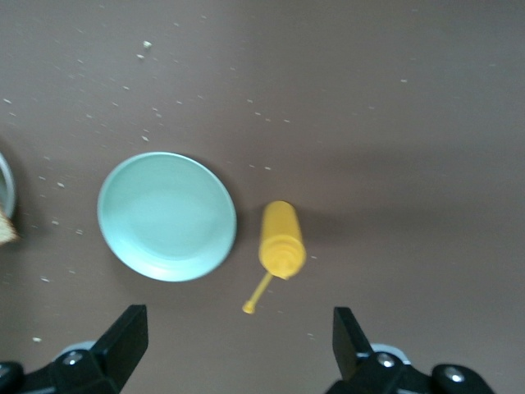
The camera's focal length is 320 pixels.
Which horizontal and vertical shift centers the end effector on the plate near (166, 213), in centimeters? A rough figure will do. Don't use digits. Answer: left by thirteen centimetres, up by zero centimetres
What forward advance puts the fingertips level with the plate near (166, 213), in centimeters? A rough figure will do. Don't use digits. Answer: thirty-two centimetres
